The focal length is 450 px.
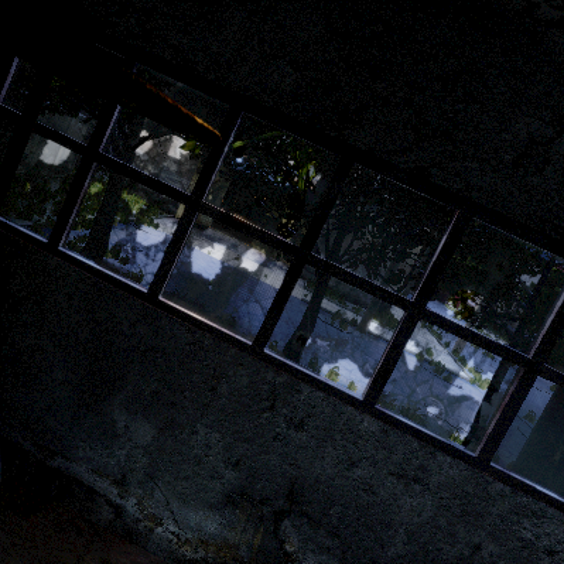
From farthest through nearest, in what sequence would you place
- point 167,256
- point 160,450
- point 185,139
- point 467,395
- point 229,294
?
point 467,395, point 229,294, point 185,139, point 160,450, point 167,256

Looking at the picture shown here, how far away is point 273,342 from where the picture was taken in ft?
47.6

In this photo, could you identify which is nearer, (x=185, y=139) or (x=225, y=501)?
(x=225, y=501)

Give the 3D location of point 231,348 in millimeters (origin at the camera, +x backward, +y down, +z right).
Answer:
(-5028, 692, -561)

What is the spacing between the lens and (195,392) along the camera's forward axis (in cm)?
515

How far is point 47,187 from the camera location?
750 inches

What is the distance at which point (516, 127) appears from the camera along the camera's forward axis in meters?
4.39

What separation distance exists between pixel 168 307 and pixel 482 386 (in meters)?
20.4

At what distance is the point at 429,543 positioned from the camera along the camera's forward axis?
5198mm

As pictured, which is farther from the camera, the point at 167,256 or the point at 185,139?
the point at 185,139

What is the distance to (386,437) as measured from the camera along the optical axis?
199 inches

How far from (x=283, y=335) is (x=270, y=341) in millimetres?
1214

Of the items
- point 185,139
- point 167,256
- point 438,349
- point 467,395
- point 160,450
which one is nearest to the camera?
point 167,256

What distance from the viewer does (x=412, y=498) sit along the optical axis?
513 cm

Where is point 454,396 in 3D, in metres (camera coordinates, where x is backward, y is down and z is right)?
(-18.50, 4.34, 6.73)

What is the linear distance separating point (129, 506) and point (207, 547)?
3.26 feet

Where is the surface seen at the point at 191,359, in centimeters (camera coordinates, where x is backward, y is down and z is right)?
(-509, 82, -100)

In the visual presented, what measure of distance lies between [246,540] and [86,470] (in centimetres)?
198

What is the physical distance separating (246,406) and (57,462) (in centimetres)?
236

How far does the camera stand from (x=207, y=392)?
514 centimetres

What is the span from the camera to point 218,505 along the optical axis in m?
5.35

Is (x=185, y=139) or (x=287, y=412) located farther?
(x=185, y=139)

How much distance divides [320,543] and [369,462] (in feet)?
3.54
